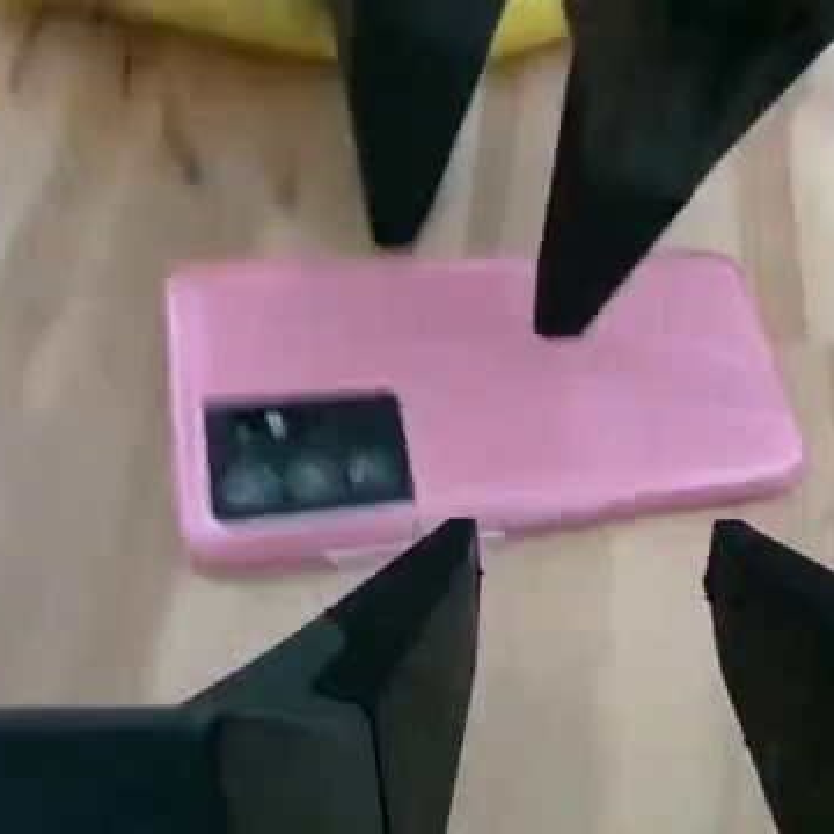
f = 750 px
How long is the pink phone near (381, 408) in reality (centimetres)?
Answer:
14.7 cm.
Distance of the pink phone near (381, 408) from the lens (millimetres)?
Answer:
164 mm.
